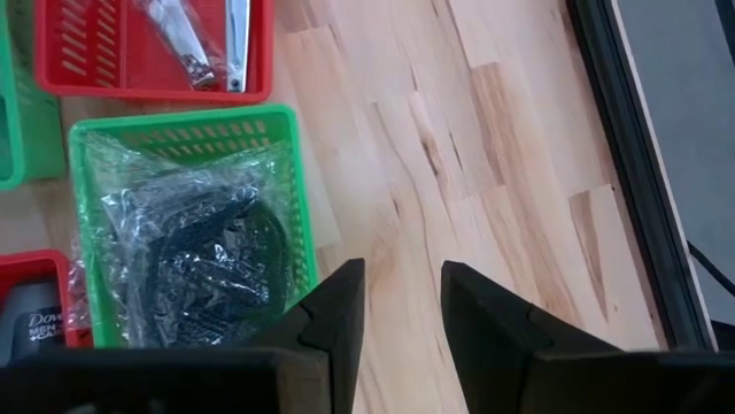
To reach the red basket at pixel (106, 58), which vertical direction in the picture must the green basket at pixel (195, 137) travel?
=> Up.
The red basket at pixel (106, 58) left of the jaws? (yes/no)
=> Yes.
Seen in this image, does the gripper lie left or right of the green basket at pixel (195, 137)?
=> Right.
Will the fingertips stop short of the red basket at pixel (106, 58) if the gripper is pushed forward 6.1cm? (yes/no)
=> Yes.
